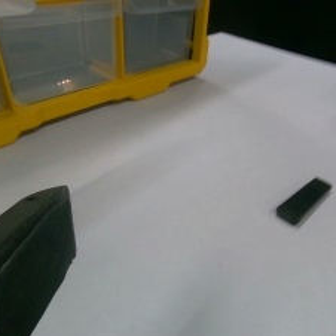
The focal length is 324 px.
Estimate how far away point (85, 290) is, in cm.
18.1
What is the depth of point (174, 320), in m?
0.174
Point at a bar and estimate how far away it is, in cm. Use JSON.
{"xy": [303, 201], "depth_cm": 25.5}
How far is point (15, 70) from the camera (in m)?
0.271
